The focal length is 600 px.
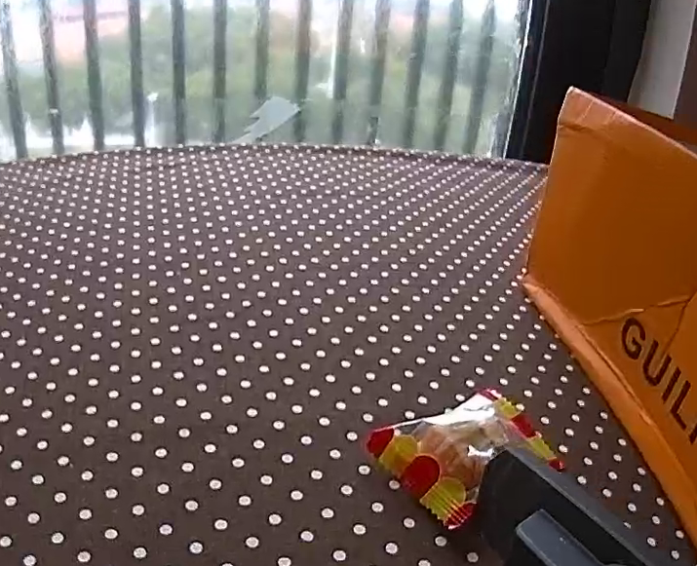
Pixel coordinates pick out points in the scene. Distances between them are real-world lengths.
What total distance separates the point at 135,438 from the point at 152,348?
0.046 m

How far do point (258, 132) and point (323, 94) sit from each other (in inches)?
3.30

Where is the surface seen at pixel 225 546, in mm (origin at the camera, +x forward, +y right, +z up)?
(144, -31, -69)

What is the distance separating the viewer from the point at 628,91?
2.050ft

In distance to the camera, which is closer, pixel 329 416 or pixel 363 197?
pixel 329 416

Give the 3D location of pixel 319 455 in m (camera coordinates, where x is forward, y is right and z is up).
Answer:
(0.178, -0.008, -0.052)

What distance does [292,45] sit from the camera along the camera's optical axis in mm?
611

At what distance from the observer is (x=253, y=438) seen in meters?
0.179

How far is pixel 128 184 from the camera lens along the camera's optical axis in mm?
346

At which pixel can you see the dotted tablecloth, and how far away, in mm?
[125, 390], 190 mm

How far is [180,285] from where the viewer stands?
251mm

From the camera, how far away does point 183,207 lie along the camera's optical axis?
322 millimetres

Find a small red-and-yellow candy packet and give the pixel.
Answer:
(437, 453)

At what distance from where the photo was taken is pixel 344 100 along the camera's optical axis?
0.662 m

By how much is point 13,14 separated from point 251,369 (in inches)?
19.94

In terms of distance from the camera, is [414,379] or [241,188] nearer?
[414,379]

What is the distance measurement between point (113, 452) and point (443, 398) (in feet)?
0.374

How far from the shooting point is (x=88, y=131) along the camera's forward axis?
588mm

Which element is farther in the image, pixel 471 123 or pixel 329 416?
pixel 471 123
